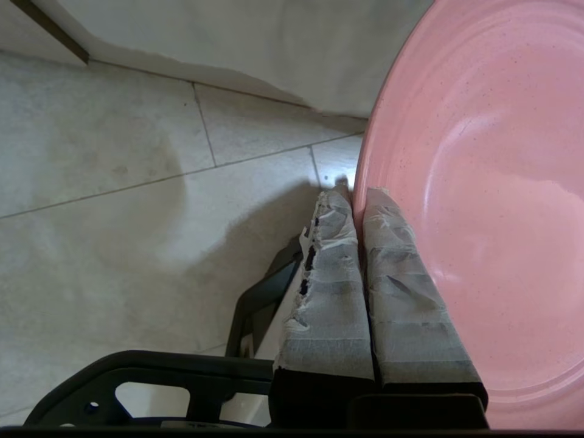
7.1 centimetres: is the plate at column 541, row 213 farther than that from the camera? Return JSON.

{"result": true}

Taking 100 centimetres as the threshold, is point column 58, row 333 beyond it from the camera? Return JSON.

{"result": false}

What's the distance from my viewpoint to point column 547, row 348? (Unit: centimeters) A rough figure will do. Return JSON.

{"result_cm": 17}

